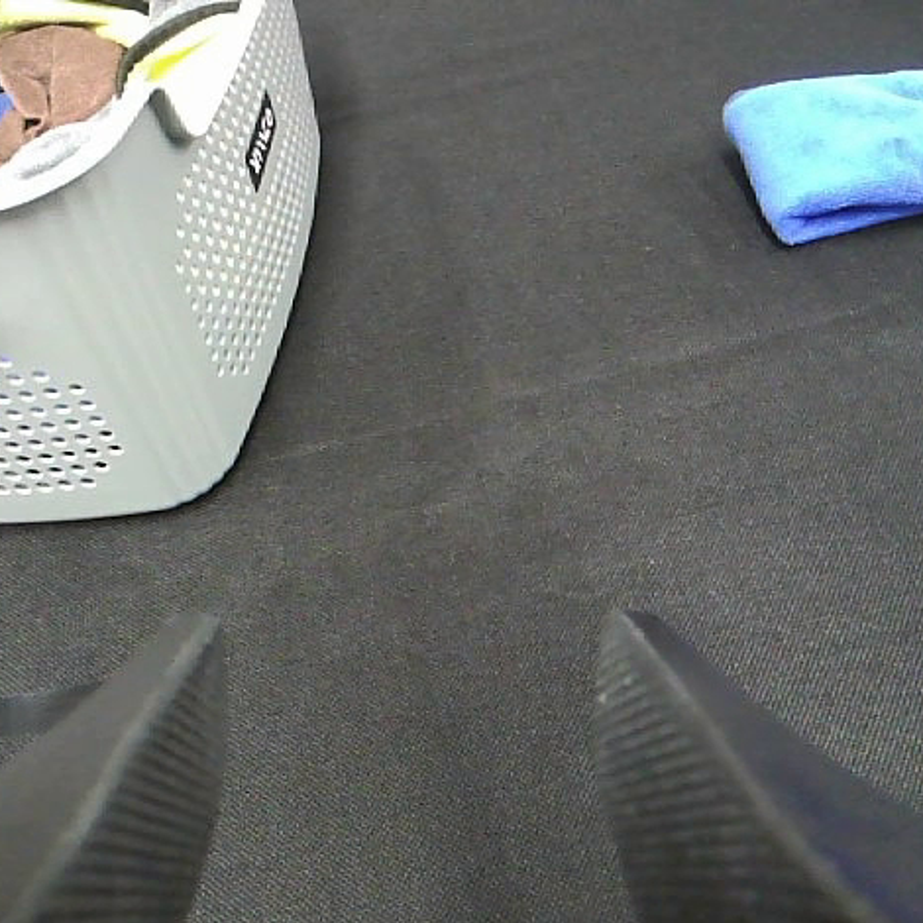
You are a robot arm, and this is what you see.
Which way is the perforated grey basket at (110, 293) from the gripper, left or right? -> Left
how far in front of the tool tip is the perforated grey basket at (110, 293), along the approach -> 23.1 cm
